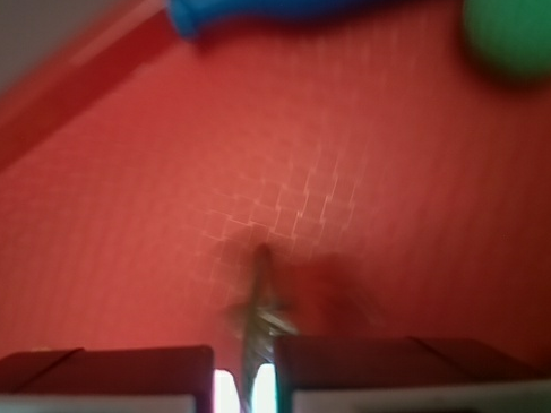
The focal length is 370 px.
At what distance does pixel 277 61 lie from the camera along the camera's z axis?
154mm

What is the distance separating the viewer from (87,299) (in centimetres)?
14.9

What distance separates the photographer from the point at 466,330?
141 millimetres

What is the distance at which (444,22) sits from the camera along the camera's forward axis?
151 millimetres

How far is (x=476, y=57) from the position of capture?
0.149 metres

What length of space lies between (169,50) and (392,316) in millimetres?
140

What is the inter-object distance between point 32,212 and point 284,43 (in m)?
0.131

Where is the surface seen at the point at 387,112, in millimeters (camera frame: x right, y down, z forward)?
(43, -36, 149)

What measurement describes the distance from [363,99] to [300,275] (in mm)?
72

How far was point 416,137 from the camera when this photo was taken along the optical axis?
148mm

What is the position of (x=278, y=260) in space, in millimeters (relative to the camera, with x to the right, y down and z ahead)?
(2, 21, 147)

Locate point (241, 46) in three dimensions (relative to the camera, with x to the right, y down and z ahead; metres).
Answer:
(-0.014, -0.065, 0.155)

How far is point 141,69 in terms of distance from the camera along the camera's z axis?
158 millimetres

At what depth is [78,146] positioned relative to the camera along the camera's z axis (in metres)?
0.157

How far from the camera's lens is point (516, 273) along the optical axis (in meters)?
0.143

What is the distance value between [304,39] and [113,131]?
0.289 feet

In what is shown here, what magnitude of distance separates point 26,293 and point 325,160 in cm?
14.2
